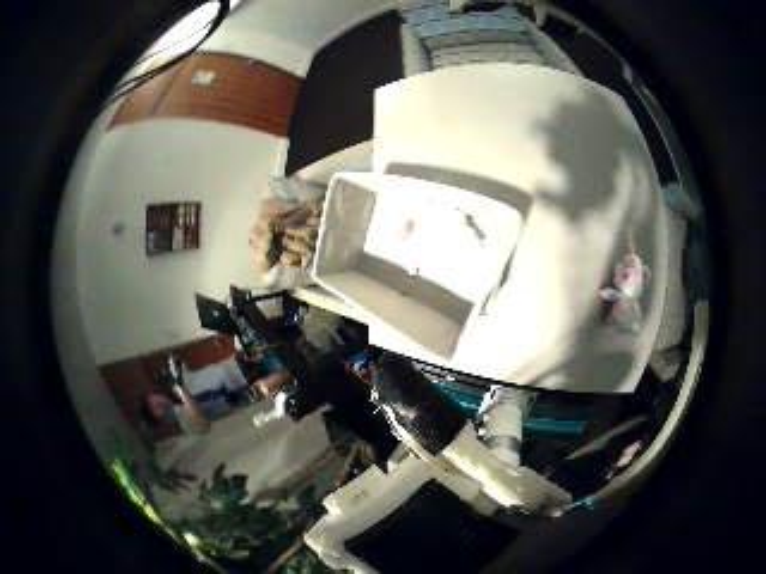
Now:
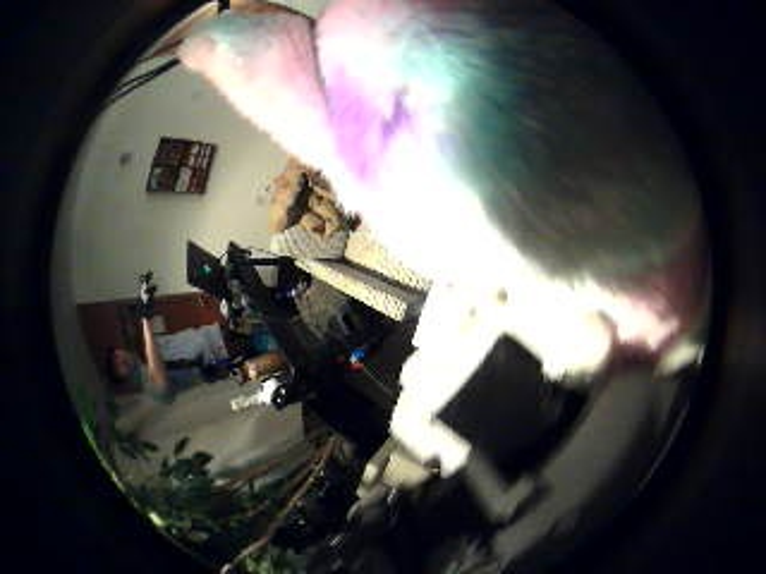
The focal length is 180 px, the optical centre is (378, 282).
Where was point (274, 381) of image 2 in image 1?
[282, 394]
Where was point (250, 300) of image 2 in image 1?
[254, 331]
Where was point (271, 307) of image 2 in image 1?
[271, 333]
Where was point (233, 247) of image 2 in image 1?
[234, 290]
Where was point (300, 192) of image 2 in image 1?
[272, 237]
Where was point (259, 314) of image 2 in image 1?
[263, 341]
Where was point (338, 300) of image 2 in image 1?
[333, 319]
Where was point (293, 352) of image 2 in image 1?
[294, 367]
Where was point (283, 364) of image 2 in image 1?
[287, 378]
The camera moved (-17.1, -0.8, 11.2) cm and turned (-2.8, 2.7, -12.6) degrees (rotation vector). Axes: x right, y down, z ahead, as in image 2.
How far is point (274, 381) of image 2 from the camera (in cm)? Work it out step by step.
In image 1: (282, 394)
Lens distortion: too large to triangulate
Estimated depth ≈ 56.0 cm
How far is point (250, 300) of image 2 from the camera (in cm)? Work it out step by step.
In image 1: (254, 331)
Lens distortion: too large to triangulate
Estimated depth ≈ 72.4 cm
